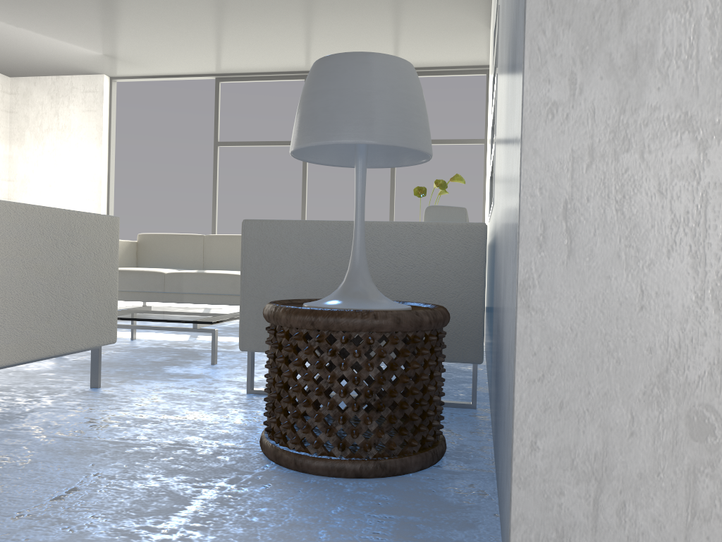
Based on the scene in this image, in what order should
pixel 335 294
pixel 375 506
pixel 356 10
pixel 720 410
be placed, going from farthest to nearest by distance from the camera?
pixel 356 10 > pixel 335 294 > pixel 375 506 > pixel 720 410

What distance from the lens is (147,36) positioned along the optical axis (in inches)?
227

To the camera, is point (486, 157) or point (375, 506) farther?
point (486, 157)

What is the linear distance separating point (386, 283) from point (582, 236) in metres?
1.18

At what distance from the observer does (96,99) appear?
701 cm

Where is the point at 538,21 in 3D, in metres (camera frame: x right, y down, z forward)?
(0.24, -0.33, 0.83)

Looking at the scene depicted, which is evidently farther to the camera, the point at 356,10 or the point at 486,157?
the point at 486,157

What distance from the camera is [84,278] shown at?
1.97 meters

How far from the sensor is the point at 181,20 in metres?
5.37

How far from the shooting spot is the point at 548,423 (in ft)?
2.74

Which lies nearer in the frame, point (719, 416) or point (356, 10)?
point (719, 416)

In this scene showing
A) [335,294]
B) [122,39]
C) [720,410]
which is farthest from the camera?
[122,39]

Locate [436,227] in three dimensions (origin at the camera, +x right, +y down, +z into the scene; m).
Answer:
(0.24, -0.14, 1.96)

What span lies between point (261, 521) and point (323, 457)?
0.84ft

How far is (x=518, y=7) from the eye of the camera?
987 mm

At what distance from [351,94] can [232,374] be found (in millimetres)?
1462

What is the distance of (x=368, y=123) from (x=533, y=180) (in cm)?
60

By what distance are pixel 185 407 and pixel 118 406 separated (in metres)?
0.20

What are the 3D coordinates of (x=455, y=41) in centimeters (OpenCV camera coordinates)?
(86, -208, 568)

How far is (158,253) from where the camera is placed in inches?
195

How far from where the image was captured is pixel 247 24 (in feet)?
17.7

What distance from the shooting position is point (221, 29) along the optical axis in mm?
5553

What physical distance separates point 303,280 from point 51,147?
20.5 ft
